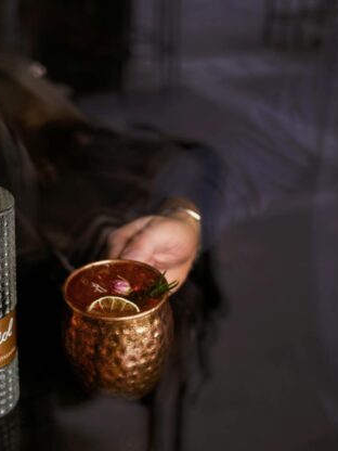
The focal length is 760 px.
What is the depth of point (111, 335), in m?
0.63
